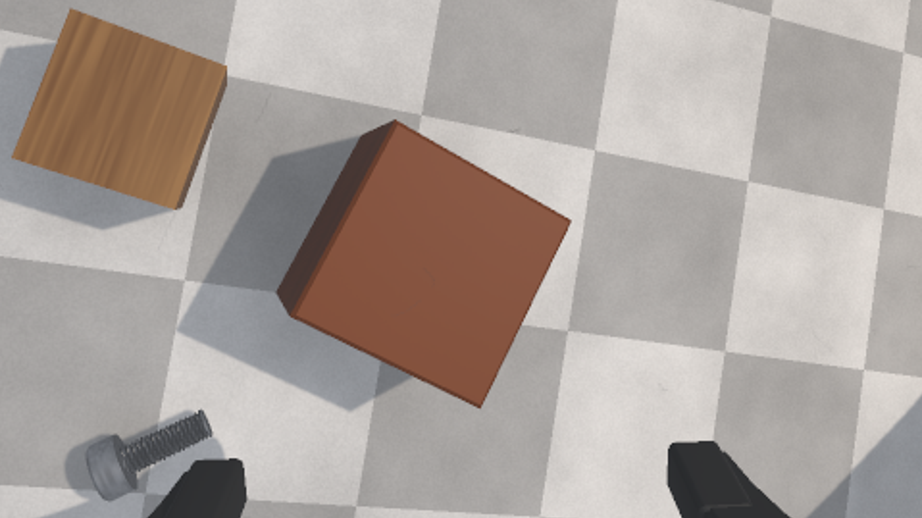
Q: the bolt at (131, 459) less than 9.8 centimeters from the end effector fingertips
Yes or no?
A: no
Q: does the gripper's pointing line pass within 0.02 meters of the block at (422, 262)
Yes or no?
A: yes
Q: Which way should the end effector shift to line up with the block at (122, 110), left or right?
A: left
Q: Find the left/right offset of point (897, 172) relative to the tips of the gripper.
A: 16.1 centimeters to the right
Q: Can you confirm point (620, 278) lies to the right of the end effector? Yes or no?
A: yes
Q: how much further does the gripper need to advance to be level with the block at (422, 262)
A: 7.6 centimeters
